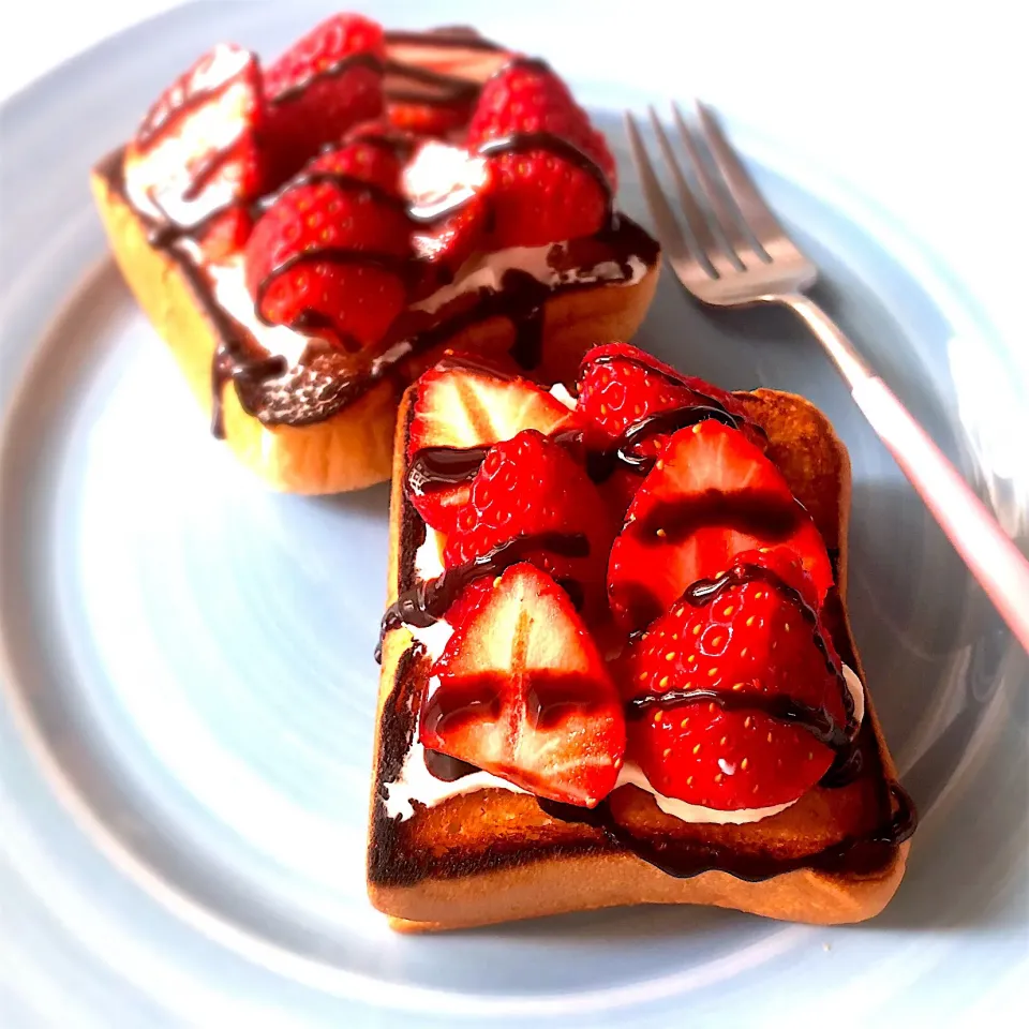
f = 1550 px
the open-faced sandwich at pixel (621, 657) grasp width: 75 mm.
estimated width of the sliced strawberry at pixel (735, 690): 30 mm.
